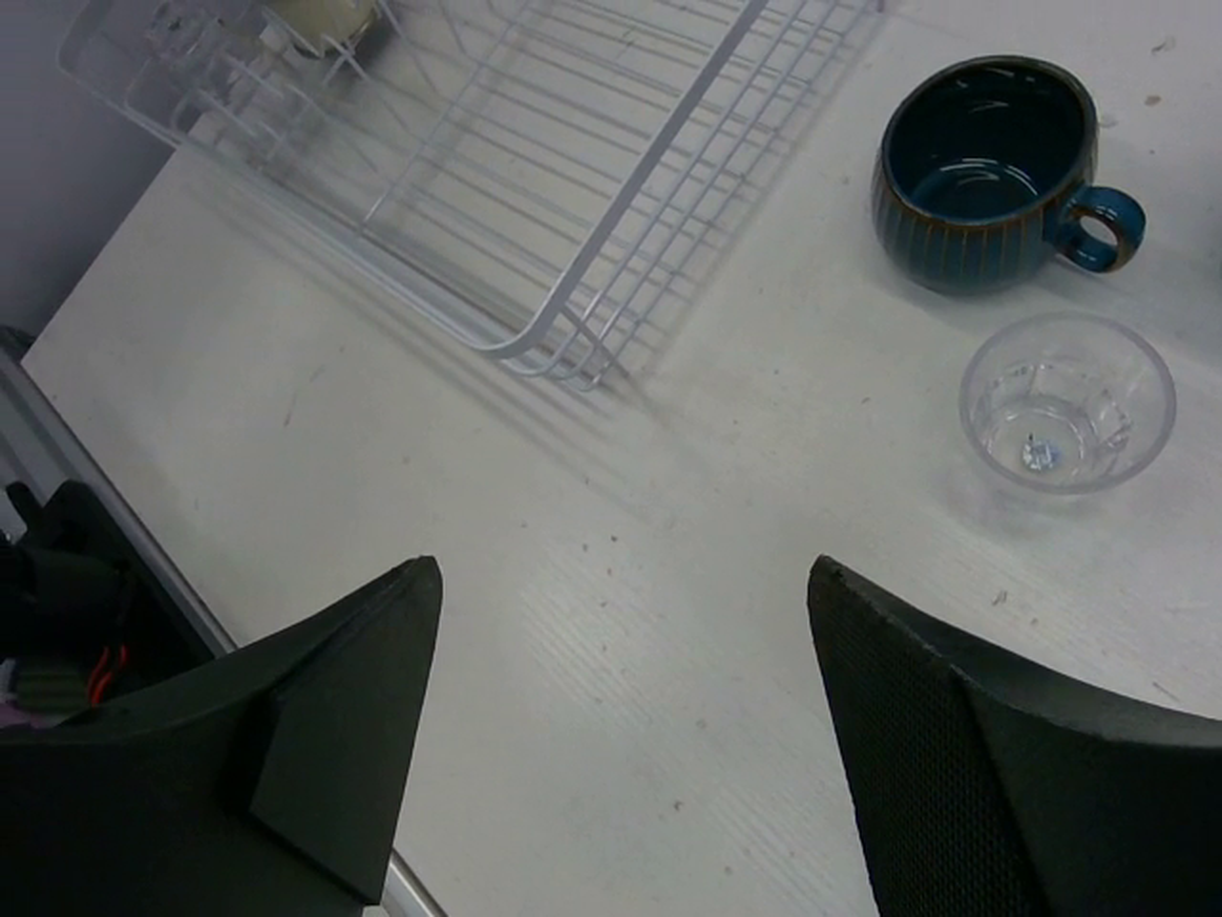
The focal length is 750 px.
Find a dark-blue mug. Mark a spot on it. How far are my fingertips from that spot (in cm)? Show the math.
Where the fingertips would meet: pixel (619, 560), depth ≈ 14.9 cm
Dark-blue mug: pixel (986, 191), depth ≈ 33.3 cm
Ahead = object depth − fingertip depth = 33.3 − 14.9 = 18.4 cm
Right of the fingertips ≈ 16.2 cm
Down from the fingertips ≈ -14.2 cm
Straight-line distance = √(ahead² + right² + down²) = √(18.4² + 16.2² + (-14.2)²) = 28.3 cm
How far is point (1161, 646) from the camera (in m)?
0.276
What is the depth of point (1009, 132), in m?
0.313
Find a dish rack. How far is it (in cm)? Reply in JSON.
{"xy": [520, 163], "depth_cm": 43.9}
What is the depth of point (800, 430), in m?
0.343
